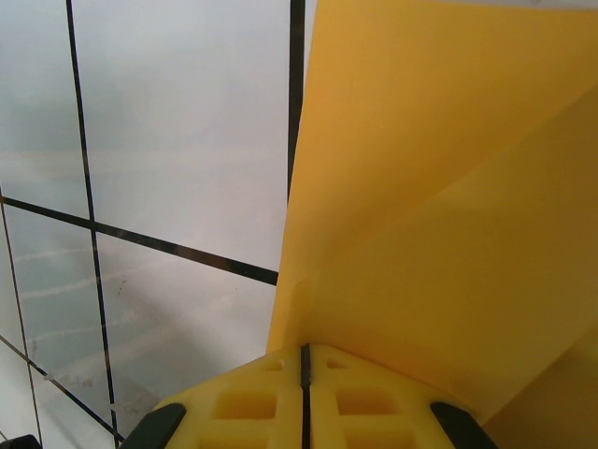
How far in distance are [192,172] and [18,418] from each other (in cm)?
27.7

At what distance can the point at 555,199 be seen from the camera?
57mm

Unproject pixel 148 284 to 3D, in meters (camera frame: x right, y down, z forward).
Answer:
(-0.054, 0.020, 0.132)

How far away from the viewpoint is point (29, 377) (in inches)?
9.13

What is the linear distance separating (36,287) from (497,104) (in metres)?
0.227

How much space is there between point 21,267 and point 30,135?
82 mm

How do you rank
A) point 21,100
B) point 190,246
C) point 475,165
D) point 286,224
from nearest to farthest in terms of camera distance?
point 475,165, point 286,224, point 190,246, point 21,100

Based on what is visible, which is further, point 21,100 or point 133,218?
point 21,100

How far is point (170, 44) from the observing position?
0.339 feet

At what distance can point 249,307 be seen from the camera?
0.104 metres

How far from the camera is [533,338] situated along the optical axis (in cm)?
6.1

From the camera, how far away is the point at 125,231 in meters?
0.135

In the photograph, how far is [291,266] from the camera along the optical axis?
9.2 cm

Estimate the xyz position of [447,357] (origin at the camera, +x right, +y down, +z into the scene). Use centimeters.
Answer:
(2.8, 2.5, 7.0)

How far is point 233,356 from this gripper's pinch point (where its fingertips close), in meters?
0.029

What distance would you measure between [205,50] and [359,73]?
0.153ft

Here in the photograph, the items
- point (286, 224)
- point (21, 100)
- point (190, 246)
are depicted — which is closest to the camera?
point (286, 224)

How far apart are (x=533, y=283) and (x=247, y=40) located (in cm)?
7.9

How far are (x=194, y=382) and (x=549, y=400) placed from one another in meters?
0.104

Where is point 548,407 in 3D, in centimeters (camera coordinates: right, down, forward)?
(4.3, 3.1, 6.3)

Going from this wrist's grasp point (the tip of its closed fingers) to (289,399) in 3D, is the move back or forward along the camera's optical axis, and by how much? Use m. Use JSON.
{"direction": "back", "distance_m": 0.029}

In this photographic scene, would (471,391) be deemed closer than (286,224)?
Yes

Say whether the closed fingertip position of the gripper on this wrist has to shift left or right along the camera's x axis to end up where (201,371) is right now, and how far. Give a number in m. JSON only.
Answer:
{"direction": "left", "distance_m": 0.035}

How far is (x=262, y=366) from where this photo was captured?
0.078 meters

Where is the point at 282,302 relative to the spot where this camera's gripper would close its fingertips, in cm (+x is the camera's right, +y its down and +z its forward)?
(-0.6, -1.5, 0.2)

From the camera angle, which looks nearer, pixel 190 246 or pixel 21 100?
pixel 190 246

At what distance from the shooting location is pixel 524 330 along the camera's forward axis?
62 mm
